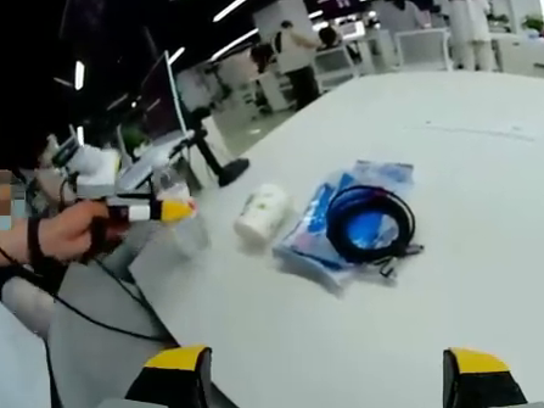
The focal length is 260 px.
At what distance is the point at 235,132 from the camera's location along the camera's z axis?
4.377 metres

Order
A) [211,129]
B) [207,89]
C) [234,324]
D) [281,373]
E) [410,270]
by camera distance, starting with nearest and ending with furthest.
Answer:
[281,373]
[410,270]
[234,324]
[211,129]
[207,89]

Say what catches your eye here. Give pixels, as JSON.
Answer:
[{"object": "coiled black cable", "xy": [365, 224]}]

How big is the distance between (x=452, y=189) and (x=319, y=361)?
282 millimetres

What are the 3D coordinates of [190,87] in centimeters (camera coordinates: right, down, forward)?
(-180.2, -245.7, 486.7)

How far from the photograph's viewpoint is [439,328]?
0.171 meters

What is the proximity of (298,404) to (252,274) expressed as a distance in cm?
19.1

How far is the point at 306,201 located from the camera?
0.424 meters

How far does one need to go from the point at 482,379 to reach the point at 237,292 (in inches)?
12.17

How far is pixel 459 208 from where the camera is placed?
261mm

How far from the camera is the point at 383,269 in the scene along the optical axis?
23.5 centimetres

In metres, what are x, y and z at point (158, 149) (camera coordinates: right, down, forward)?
(-0.357, -0.173, 0.737)

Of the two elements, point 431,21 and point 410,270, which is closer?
point 410,270

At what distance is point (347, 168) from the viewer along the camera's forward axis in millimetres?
450

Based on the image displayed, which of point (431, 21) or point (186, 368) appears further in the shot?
point (431, 21)

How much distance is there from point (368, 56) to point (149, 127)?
3.405 meters

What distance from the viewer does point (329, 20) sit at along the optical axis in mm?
2984

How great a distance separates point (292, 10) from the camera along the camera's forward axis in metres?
3.792
